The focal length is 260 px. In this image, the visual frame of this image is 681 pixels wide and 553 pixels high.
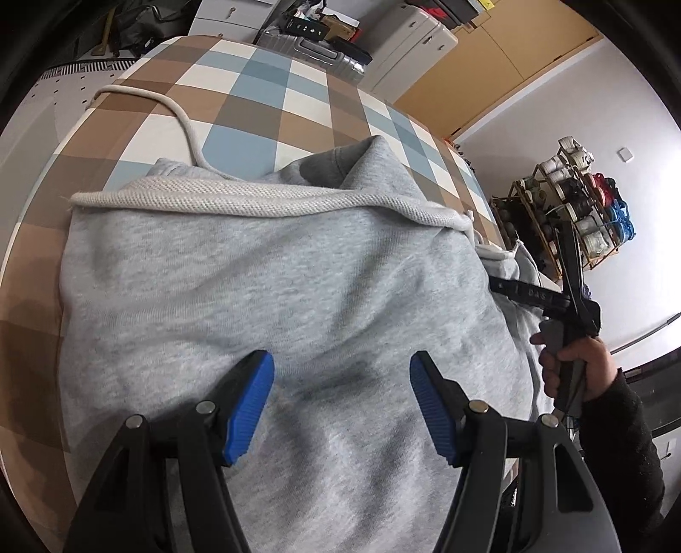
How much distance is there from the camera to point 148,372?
0.077 m

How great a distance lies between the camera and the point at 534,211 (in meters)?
1.047

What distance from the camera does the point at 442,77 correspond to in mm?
1226

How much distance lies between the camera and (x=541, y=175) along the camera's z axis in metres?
1.056

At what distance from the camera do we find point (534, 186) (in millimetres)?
1055

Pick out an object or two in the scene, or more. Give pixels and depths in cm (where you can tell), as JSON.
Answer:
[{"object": "suitcase", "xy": [303, 48]}, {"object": "large grey hoodie", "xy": [264, 277], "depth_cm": 11.2}, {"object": "white drawstring", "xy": [178, 114], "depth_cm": 16.2}]

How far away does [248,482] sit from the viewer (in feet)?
0.269

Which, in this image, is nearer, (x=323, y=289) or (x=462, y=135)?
(x=323, y=289)

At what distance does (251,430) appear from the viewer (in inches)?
3.11

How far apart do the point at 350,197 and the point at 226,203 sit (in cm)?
6.6

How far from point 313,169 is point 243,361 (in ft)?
0.479

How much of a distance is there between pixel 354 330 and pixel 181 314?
0.081 metres

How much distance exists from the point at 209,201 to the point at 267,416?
100mm

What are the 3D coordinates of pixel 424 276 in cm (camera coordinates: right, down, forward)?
(5.1, -0.8, 15.4)

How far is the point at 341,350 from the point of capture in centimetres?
12.3

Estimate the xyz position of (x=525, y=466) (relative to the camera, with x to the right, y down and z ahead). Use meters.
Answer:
(0.058, 0.055, 0.052)

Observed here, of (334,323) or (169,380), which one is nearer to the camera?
(169,380)

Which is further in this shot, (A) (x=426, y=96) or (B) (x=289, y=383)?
(A) (x=426, y=96)
